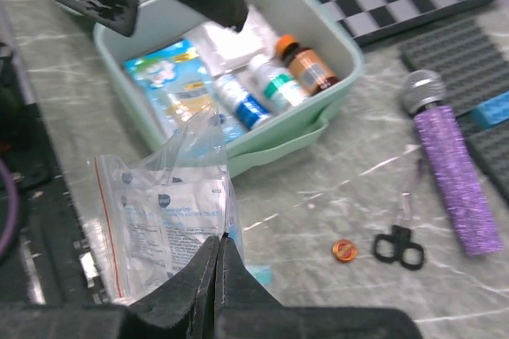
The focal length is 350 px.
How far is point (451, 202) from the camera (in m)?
0.41
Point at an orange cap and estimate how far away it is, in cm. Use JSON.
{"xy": [285, 40], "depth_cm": 44.9}
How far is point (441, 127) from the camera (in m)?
0.42
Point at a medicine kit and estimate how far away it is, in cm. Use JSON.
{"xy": [275, 128], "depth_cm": 36.8}
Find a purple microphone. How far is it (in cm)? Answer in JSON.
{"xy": [423, 89], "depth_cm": 43.0}
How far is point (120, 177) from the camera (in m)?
0.21
